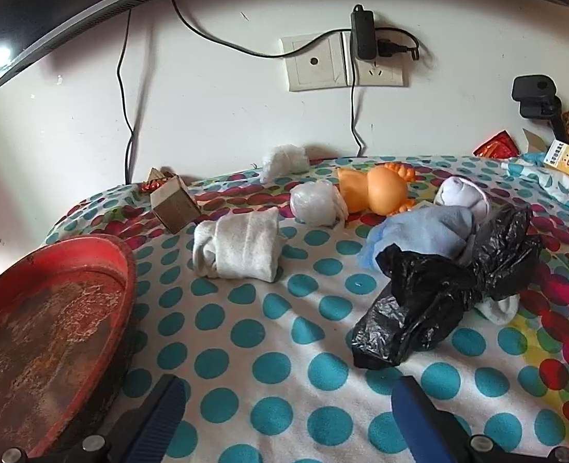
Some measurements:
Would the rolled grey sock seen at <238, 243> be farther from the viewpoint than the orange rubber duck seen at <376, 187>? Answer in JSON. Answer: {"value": false}
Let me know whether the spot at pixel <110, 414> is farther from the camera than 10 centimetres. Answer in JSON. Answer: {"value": true}
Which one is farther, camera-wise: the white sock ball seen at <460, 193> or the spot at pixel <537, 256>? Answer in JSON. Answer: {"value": "white sock ball seen at <460, 193>"}
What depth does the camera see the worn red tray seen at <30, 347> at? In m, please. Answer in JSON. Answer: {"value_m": 0.227}
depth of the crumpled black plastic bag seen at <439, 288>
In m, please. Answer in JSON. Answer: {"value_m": 0.156}
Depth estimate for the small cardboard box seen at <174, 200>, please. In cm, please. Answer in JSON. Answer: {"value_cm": 34.3}
